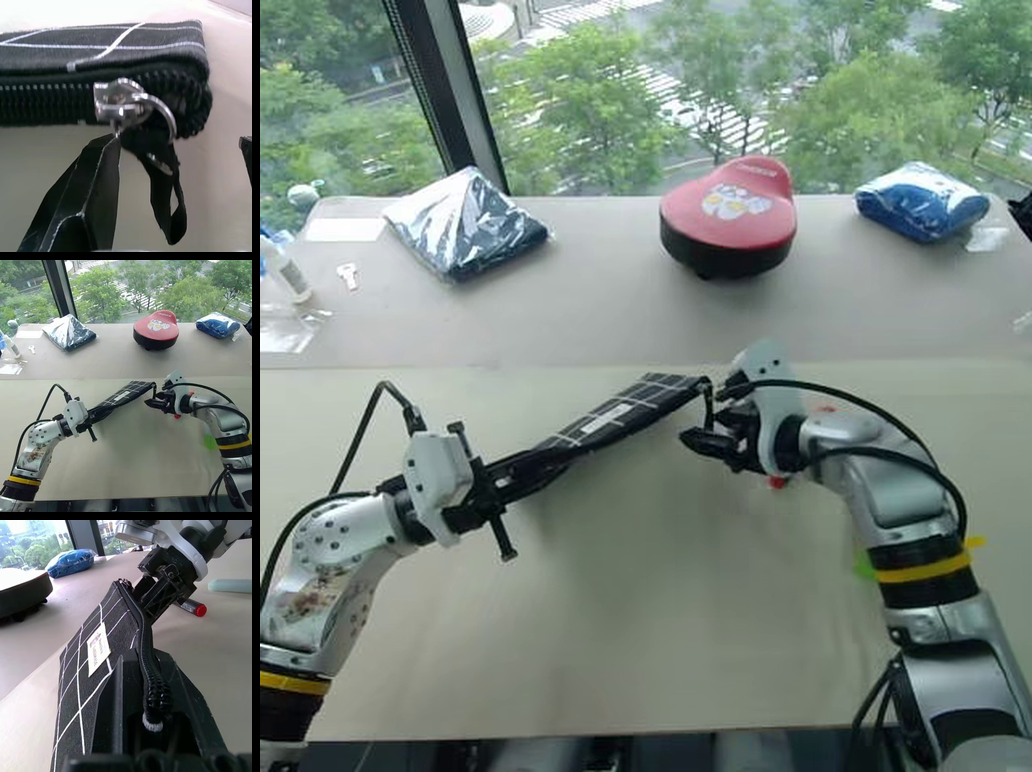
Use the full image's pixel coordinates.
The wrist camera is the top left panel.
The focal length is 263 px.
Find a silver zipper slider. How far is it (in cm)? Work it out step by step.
Pixel: (118, 104)
Edge pixels: (94, 101), (173, 115)
Apparent span = sqrt((173 - 94)^2 + (115 - 101)^2) = 80 px
Physical span ≈ 2.5 cm
Distance from the camera = focal length * physical span / apparent span = 263 * 2.5 / 80 = 8.2 cm
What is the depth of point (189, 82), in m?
0.086
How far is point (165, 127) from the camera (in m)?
0.087
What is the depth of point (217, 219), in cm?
9.2
